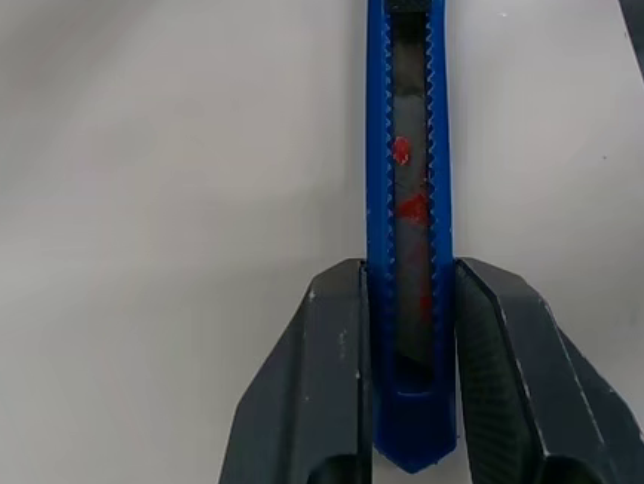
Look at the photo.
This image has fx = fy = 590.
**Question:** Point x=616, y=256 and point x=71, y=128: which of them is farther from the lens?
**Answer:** Point x=71, y=128

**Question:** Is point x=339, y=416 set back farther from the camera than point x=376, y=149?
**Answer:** No

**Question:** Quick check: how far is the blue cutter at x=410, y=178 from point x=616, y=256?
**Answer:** Around 4.2cm

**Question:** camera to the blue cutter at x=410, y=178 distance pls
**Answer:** Around 10.2cm

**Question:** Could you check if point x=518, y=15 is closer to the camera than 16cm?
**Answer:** Yes

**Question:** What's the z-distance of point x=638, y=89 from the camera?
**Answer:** Around 11.5cm

